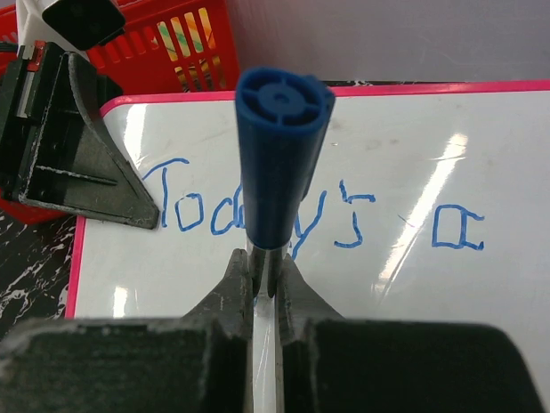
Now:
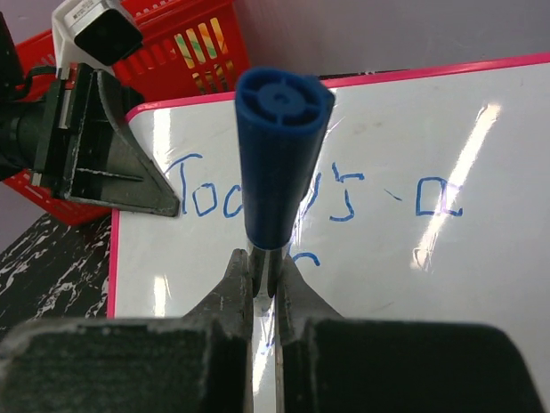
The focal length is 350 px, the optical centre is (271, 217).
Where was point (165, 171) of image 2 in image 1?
[144, 176]
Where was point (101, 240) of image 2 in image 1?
[62, 243]
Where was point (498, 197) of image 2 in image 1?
[524, 231]
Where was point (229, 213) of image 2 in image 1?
[217, 229]
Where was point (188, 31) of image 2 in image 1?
[173, 20]
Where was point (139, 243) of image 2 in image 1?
[108, 261]
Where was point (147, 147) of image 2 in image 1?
[124, 146]
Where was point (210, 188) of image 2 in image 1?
[196, 199]
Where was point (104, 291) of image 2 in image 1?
[62, 302]
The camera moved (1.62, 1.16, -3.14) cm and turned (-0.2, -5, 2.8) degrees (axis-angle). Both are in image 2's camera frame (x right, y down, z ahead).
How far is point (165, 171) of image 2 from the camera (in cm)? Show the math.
Match in image 1: (144, 176)
Lens distortion: small
With the camera's turn undone = (144, 176) rotated by (0.2, 5, -2.8) degrees = (176, 181)
Shift in x = 176 - 165 = 11 px
Pixels from centre = 176 - 271 = -95 px
Depth = (focal length × move right - pixels from centre × move ahead) / shift = (350 × 1.62 - (-95) × (-3.14)) / 11 = (567 - 298.3) / 11 = 268.7 / 11 = 24.4 cm
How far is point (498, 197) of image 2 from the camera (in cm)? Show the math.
Match in image 1: (524, 231)
Lens distortion: small
With the camera's turn undone = (524, 231) rotated by (0.2, 5, -2.8) degrees = (574, 217)
Shift in x = 574 - 498 = 76 px
Pixels from centre = 574 - 271 = 303 px
Depth = (focal length × move right - pixels from centre × move ahead) / shift = (350 × 1.62 - 303 × (-3.14)) / 76 = (567 - (-951.42)) / 76 = 1518.42 / 76 = 20.0 cm
